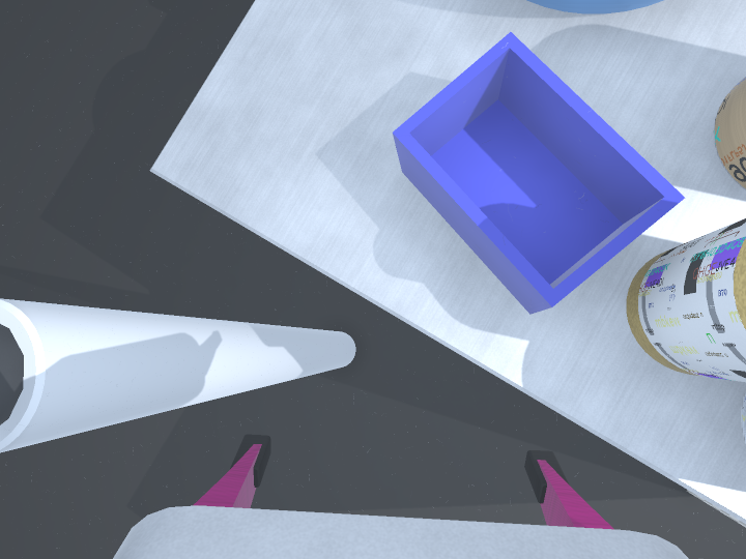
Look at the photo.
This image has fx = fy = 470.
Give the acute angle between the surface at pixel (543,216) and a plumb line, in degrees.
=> 90 deg
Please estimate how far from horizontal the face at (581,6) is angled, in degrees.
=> 71 deg
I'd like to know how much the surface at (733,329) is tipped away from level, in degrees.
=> 90 deg
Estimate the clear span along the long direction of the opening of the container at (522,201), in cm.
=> 9.2cm
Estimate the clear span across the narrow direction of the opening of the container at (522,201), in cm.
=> 5.8cm
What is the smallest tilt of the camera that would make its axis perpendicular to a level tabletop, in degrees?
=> 11 deg
